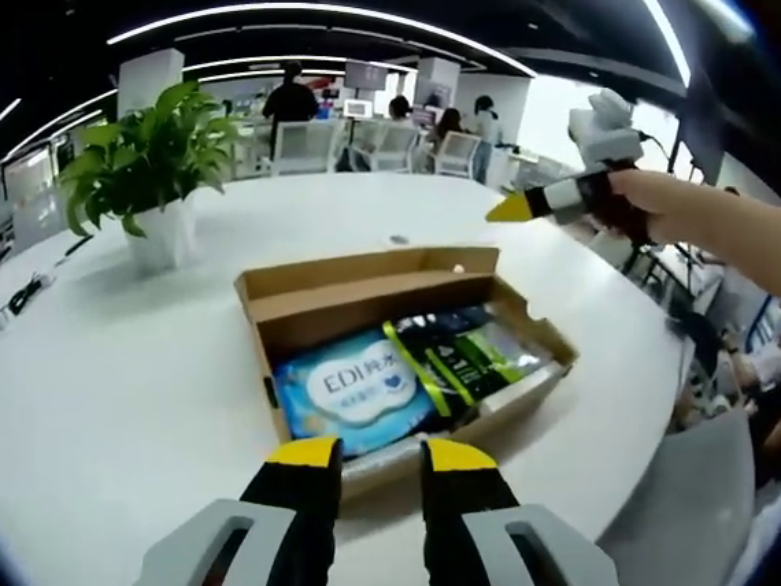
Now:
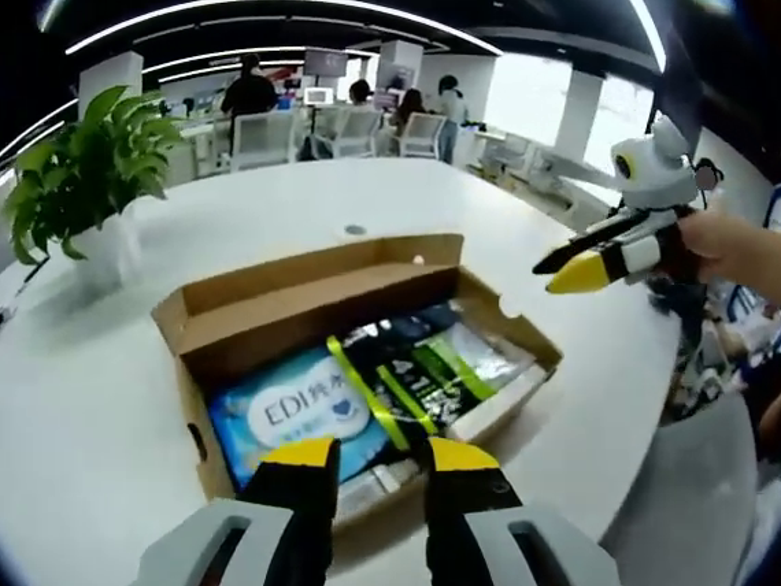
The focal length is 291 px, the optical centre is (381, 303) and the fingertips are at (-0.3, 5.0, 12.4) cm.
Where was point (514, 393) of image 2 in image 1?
[536, 380]
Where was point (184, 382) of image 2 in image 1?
[259, 346]
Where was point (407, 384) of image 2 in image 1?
[450, 364]
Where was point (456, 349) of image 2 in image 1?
[491, 342]
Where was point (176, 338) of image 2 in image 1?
[249, 310]
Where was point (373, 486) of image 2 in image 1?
[414, 451]
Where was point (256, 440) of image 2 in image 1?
[315, 405]
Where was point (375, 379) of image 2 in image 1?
[423, 359]
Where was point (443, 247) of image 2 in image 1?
[480, 258]
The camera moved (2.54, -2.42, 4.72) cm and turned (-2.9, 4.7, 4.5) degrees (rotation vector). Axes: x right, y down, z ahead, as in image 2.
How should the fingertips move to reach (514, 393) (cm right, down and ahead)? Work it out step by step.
In image 1: (536, 380)
Lens distortion: large, but it has little effect on this depth
Without the rotation = (536, 380) rotated by (2.9, -4.7, -4.5) degrees = (510, 351)
Parallax in y = 351 - 393 = -42 px
Pixels from centre = 351 - 303 = 48 px
Depth = (focal length * move down - pixels from centre * move ahead) / parallax = (291 * (-2.42) - 48 * 4.72) / (-42) = (-704.22 - 226.56) / (-42) = -930.78 / (-42) = 22.2 cm
Right of the camera: about 11.4 cm
Down from the camera: about 7.7 cm
Offset = (right, down, depth) - fingertips = (11.4, 7.7, 22.2) - (-0.3, 5.0, 12.4) = (11.7, 2.7, 9.8) cm
Would the fingertips close on that exact spot? no
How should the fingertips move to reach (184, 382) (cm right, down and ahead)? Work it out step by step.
In image 1: (259, 346)
Lens distortion: too large to triangulate
Depth by eye: about 16.3 cm
Right of the camera: about -13.7 cm
Down from the camera: about 5.5 cm
Offset = (right, down, depth) - fingertips = (-13.7, 5.5, 16.3) - (-0.3, 5.0, 12.4) = (-13.4, 0.5, 3.9) cm
Would the fingertips close on that exact spot? no
